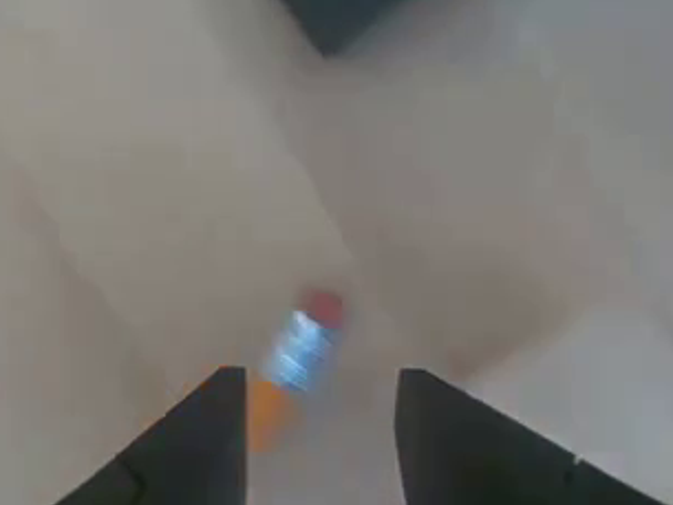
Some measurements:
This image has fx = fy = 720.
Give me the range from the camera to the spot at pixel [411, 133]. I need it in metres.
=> 0.141 m.
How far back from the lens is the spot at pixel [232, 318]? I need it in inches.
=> 5.5 in.
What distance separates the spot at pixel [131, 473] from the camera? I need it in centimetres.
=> 6.7 cm.
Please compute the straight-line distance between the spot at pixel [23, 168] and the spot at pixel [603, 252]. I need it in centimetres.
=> 11.4 cm.
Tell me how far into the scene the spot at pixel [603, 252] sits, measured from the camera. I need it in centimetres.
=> 14.5 cm.
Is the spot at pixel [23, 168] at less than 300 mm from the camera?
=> Yes.
